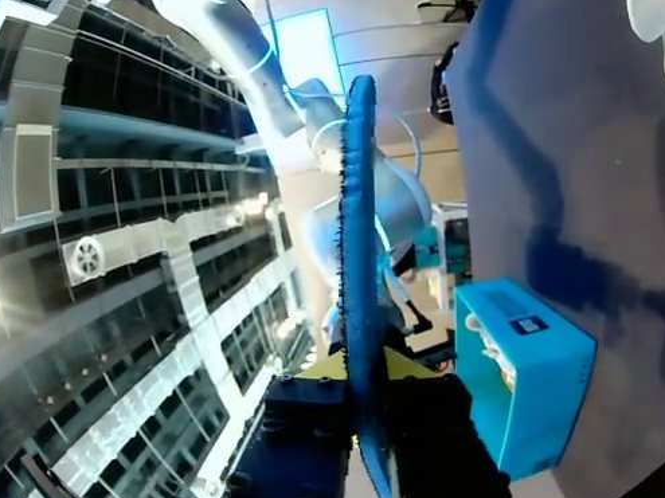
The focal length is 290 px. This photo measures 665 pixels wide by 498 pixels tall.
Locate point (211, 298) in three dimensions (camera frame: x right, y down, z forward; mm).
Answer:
(-2400, 977, 5205)

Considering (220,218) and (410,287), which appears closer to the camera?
(410,287)

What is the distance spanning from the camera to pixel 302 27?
126.6cm

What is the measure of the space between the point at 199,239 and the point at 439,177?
453.9cm

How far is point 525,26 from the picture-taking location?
26.8 centimetres

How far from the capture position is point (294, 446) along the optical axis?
64mm

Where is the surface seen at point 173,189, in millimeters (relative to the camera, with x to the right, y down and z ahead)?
(-3013, -1066, 4680)

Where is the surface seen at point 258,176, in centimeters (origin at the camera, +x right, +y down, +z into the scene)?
(-189.2, -180.0, 685.4)

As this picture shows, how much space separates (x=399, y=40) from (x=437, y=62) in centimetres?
37.0

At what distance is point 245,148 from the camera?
5824mm

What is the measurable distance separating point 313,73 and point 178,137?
4.038 m

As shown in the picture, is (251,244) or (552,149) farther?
(251,244)

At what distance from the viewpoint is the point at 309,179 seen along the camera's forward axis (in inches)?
92.33

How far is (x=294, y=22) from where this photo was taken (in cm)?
123.5

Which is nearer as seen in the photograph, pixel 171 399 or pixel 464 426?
pixel 464 426

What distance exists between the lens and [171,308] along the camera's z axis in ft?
14.325

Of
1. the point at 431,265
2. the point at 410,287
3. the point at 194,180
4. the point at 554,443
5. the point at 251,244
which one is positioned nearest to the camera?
the point at 554,443

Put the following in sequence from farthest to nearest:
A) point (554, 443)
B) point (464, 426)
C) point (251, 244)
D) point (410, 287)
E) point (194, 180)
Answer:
point (251, 244) → point (194, 180) → point (410, 287) → point (554, 443) → point (464, 426)

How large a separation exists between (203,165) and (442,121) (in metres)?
5.152

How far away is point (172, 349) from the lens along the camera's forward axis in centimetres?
380.8

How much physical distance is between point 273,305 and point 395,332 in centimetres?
673.5

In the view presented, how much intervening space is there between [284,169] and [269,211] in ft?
15.801

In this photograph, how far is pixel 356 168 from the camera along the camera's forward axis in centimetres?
8.4
